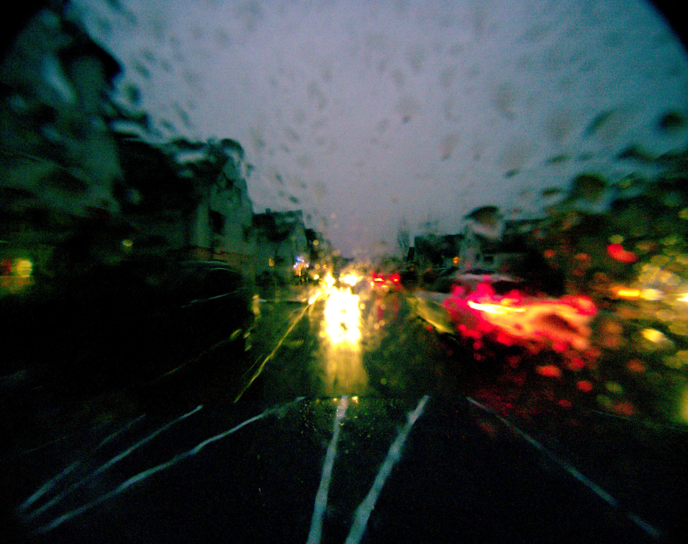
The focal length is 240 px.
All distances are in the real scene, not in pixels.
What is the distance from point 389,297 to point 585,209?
951 cm

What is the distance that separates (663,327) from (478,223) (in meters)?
36.9

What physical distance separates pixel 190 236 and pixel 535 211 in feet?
47.5

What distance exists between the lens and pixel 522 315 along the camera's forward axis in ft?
11.0

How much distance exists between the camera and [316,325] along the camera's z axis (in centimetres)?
783

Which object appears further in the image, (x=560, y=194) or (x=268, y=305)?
(x=268, y=305)

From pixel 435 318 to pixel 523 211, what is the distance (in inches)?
220

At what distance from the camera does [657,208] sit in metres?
17.1

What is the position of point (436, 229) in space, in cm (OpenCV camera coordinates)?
(655, -325, 1729)

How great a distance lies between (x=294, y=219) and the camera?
3395 cm

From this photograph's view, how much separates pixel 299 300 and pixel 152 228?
8054mm

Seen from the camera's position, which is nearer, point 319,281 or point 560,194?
point 560,194

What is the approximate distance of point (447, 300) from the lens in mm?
5458

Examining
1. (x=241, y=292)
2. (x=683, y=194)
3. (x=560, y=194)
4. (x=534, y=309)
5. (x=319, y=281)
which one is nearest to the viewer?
(x=534, y=309)

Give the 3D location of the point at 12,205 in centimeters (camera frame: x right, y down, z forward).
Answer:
(-597, -123, 433)

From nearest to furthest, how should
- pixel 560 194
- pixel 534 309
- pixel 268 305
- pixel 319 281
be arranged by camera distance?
pixel 534 309 → pixel 560 194 → pixel 268 305 → pixel 319 281

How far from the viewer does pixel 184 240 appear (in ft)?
39.2

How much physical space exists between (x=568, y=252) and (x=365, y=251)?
48673mm

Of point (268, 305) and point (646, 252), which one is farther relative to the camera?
point (646, 252)

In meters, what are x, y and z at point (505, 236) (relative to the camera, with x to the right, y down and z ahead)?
(23.51, -5.63, 35.46)

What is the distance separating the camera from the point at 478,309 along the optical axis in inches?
163

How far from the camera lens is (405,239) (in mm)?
23786

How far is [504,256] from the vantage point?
33917 mm
